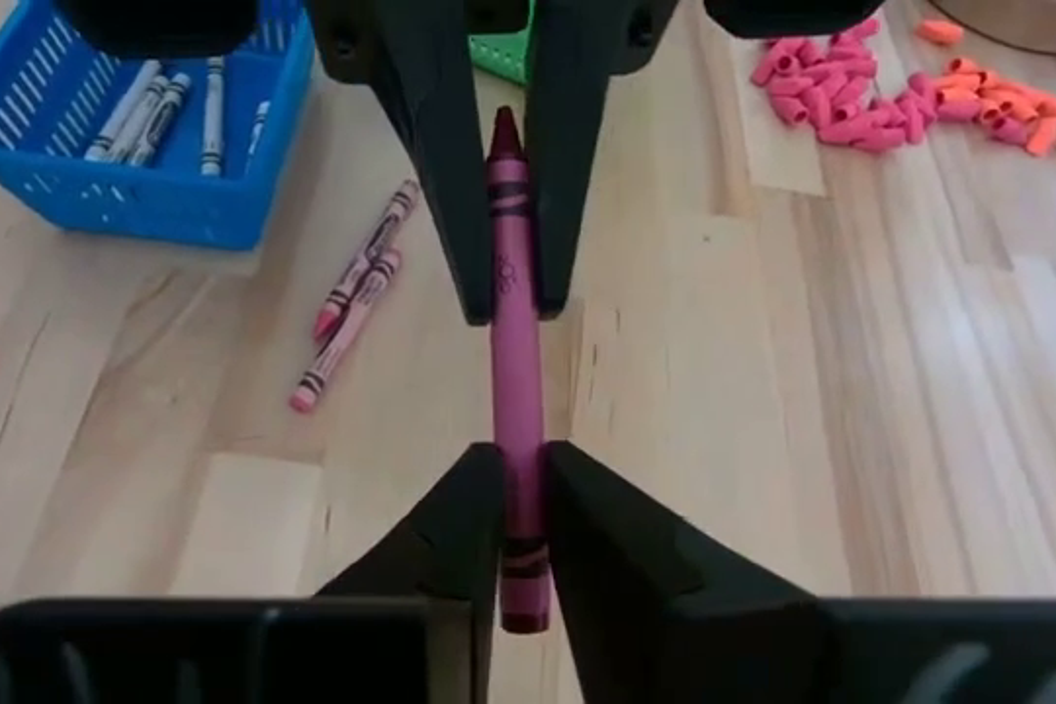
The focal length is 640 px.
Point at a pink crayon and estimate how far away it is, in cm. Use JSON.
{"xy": [517, 331], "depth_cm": 10.8}
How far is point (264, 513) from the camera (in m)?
0.227
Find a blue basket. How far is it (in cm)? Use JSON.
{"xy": [44, 88], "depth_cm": 26.5}
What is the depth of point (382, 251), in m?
0.279
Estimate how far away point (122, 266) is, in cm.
26.8
